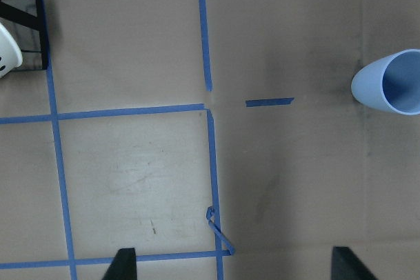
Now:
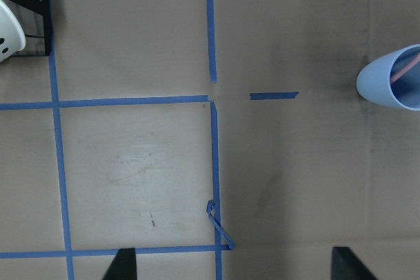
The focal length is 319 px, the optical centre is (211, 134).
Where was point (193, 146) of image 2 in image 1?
[191, 154]
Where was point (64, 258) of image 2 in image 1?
[68, 267]
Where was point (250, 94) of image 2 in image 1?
[246, 101]
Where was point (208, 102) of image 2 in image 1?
[204, 110]
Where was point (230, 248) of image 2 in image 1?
[231, 253]
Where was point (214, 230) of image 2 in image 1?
[215, 235]
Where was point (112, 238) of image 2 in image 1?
[114, 246]
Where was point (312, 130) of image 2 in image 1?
[309, 134]
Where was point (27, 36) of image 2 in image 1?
[24, 51]
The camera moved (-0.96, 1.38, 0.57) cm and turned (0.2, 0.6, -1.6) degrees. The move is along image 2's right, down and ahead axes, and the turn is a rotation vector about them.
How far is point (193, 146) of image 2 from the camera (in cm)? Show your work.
Same point in image 1: (191, 154)
Lens distortion: small
Corrected for the turn = (191, 154) rotated by (-0.2, -0.6, 1.6) degrees = (187, 155)
Shift in y = 155 - 146 = 9 px, too small to triangulate
Depth by eye ≈ 49.4 cm
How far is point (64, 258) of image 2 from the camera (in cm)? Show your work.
Same point in image 1: (68, 267)
Lens distortion: small
Corrected for the turn = (68, 267) rotated by (-0.2, -0.6, 1.6) degrees = (60, 265)
Shift in y = 265 - 258 = 7 px, too small to triangulate
Depth by eye ≈ 51.3 cm
